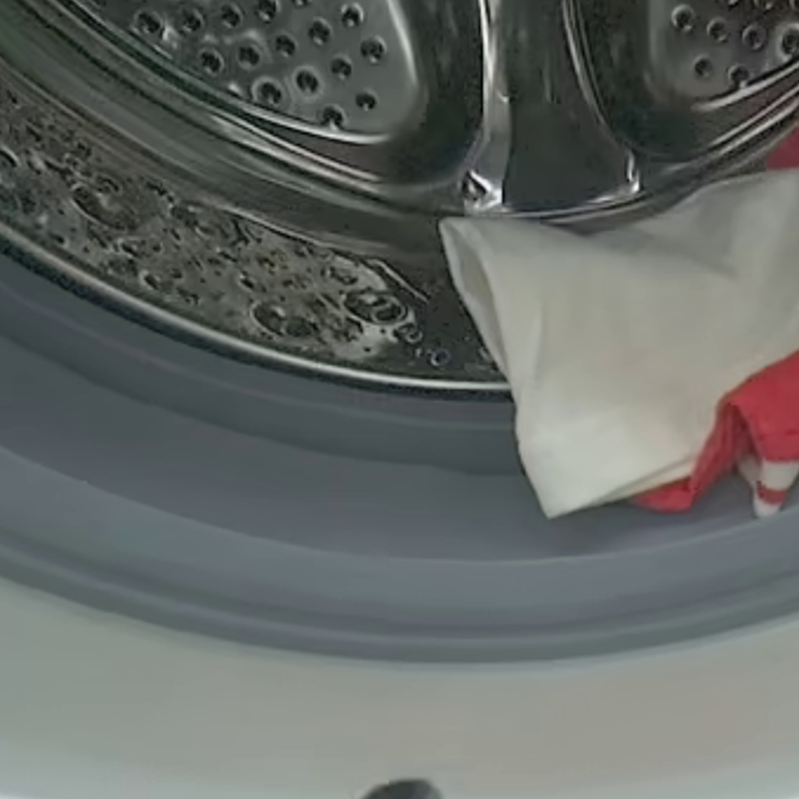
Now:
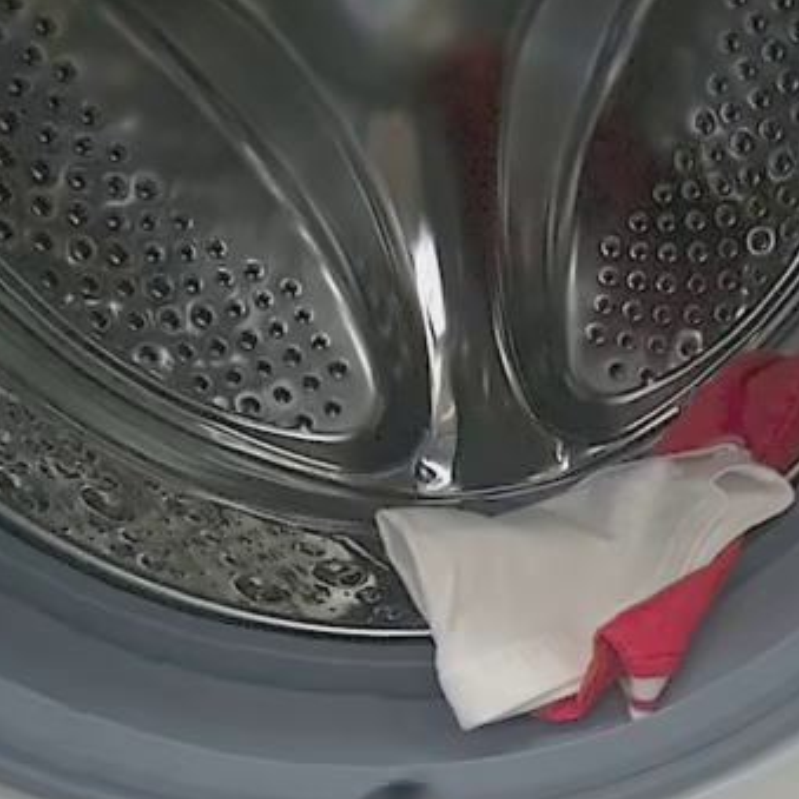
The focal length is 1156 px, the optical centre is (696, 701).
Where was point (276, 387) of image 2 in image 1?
[300, 72]
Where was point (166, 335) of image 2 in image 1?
[168, 1]
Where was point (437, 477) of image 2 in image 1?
[486, 195]
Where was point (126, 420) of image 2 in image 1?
[124, 107]
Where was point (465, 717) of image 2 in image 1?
[548, 502]
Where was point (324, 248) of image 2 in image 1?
out of view
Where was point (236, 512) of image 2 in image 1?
[255, 226]
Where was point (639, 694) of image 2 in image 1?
[769, 481]
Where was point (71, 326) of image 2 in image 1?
out of view
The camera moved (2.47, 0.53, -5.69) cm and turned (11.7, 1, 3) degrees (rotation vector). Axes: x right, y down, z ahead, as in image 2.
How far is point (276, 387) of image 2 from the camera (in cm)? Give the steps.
Match in image 1: (300, 72)
Lens distortion: too large to triangulate
Depth ≈ 56.2 cm
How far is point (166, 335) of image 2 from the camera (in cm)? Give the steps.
Match in image 1: (168, 1)
Lens distortion: too large to triangulate
Depth ≈ 54.0 cm
